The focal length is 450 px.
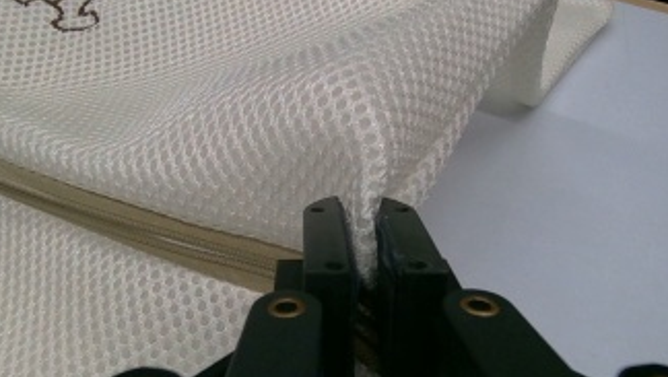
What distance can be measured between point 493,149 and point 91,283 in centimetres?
19.5

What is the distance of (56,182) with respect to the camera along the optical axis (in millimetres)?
166

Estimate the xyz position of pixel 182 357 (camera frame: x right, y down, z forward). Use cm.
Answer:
(-4.3, 4.8, 12.3)

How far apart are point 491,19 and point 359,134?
0.324 feet

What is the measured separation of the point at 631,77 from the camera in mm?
297

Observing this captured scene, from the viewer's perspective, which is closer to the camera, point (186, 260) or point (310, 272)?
point (310, 272)

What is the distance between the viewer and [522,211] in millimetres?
209

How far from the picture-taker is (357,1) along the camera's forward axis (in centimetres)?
21.8

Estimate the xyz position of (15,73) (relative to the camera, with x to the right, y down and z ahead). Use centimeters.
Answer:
(-15.3, -5.5, 21.0)

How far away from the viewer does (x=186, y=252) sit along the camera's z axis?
14.7 cm

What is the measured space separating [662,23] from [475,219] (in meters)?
0.278

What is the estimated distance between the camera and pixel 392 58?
0.138 metres

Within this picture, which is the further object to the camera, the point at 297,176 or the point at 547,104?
the point at 547,104

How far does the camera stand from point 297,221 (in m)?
0.131

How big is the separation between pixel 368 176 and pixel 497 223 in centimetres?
11.2

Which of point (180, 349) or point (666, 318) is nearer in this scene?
point (180, 349)

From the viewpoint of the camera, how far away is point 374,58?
5.35 inches
